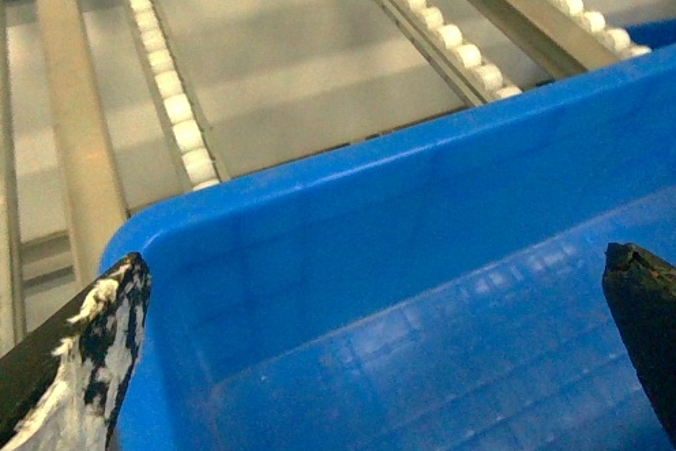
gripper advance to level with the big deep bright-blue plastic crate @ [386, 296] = 174mm.
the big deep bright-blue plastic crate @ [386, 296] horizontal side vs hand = Right.
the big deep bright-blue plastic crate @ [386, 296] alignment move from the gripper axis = Right by 23mm; down by 183mm.
